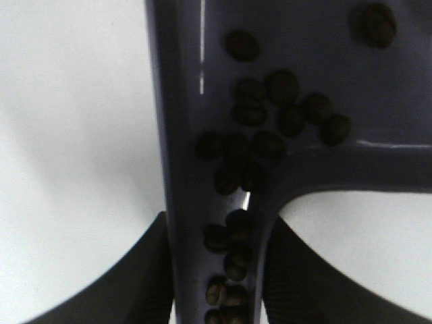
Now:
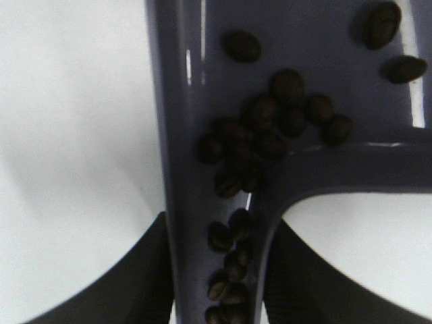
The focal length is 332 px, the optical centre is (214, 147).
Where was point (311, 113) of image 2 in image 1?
moved
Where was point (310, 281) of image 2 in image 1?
on the gripper
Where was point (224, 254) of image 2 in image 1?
moved
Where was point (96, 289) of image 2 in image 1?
on the gripper
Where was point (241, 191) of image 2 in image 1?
moved
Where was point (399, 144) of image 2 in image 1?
moved
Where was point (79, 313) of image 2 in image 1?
on the gripper
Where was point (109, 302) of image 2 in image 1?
on the gripper
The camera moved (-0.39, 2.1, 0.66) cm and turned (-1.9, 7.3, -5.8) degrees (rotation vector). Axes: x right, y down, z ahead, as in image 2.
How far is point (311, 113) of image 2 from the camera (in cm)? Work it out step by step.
In image 1: it moved, so can't triangulate
Estimated depth ≈ 11.2 cm
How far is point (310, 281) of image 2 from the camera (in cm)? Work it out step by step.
In image 1: it moves with the camera, so can't triangulate
Estimated depth ≈ 7.4 cm
